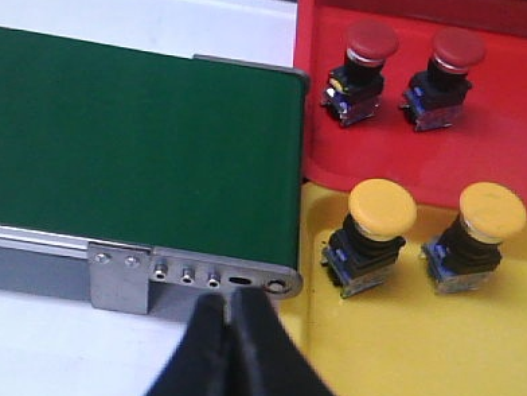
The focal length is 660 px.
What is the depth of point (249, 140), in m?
0.396
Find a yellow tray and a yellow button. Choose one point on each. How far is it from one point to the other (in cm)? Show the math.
Yellow tray: at (516, 387), depth ~ 38.3 cm
Yellow button: at (382, 205), depth ~ 36.3 cm
Offset across the image ~ 13.3 cm
Depth offset = 38.3 - 36.3 = 2.0 cm
Total distance = sqrt(offset across the image**2 + depth offset**2) = sqrt(13.3**2 + 2.0**2) = 13.4 cm
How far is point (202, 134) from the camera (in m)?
0.395
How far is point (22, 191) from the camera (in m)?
0.354
